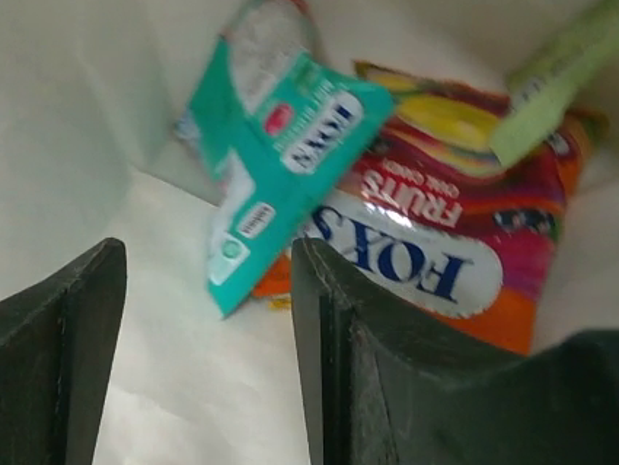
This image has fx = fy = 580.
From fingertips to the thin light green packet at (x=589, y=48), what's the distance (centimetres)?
18 cm
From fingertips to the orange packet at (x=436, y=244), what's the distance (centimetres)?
13 cm
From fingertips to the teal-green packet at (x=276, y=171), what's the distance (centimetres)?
12 cm
